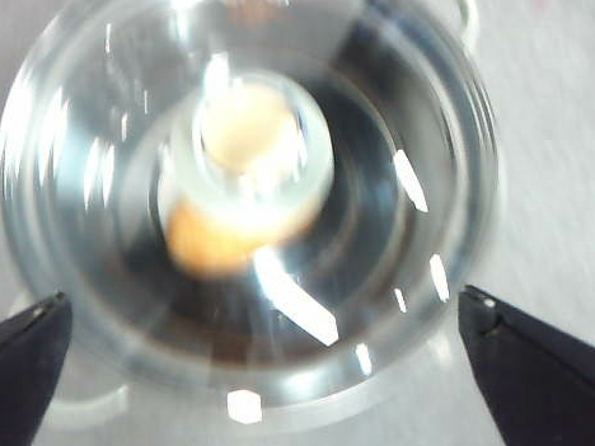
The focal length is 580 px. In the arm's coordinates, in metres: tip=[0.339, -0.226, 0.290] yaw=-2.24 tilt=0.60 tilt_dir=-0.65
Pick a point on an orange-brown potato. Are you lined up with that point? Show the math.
Orange-brown potato: pixel (207, 247)
Going straight down, the gripper lands at: (276, 325)
Gap right in the picture ≈ -0.035 m
Gap up in the picture ≈ 0.039 m
Picture right, in the arm's axes = (cos(yaw), sin(yaw)) = (cos(-2.24), sin(-2.24)) = (-0.620, -0.784)
Picture up, in the arm's axes = (-sin(yaw), cos(yaw)) = (0.784, -0.620)
Move = gap right * picture right + gap up * picture up = -0.035 * (-0.620, -0.784) + 0.039 * (0.784, -0.620) = (0.052, 0.003) m
New position = tip + move = (0.339, -0.226) + (0.052, 0.003) = (0.391, -0.223) m
Distance to move = sqrt(0.052^2 + 0.003^2) = 0.052 m
Lined up (within 0.02 m)? 0.052 >= 0.02, so no
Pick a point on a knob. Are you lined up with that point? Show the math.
Knob: pixel (246, 159)
Going straight down, the gripper lands at: (276, 325)
Gap right in the picture ≈ -0.009 m
Gap up in the picture ≈ 0.062 m
Picture right, in the arm's axes = (cos(yaw), sin(yaw)) = (cos(-2.24), sin(-2.24)) = (-0.620, -0.784)
Picture up, in the arm's axes = (-sin(yaw), cos(yaw)) = (0.784, -0.620)
Move = gap right * picture right + gap up * picture up = -0.009 * (-0.620, -0.784) + 0.062 * (0.784, -0.620) = (0.054, -0.031) m
New position = tip + move = (0.339, -0.226) + (0.054, -0.031) = (0.393, -0.257) m
Distance to move = sqrt(0.054^2 + (-0.031)^2) = 0.062 m
Lined up (within 0.02 m)? 0.062 >= 0.02, so no
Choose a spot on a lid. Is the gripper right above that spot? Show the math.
Lid: pixel (79, 141)
Going straight down, the gripper lands at: (276, 325)
Gap right in the picture ≈ -0.105 m
Gap up in the picture ≈ 0.097 m
Picture right, in the arm's axes = (cos(yaw), sin(yaw)) = (cos(-2.24), sin(-2.24)) = (-0.620, -0.784)
Picture up, in the arm's axes = (-sin(yaw), cos(yaw)) = (0.784, -0.620)
Move = gap right * picture right + gap up * picture up = -0.105 * (-0.620, -0.784) + 0.097 * (0.784, -0.620) = (0.141, 0.022) m
New position = tip + move = (0.339, -0.226) + (0.141, 0.022) = (0.480, -0.204) m
Distance to move = sqrt(0.141^2 + 0.022^2) = 0.143 m
Lined up (within 0.02 m)? 0.143 >= 0.02, so no
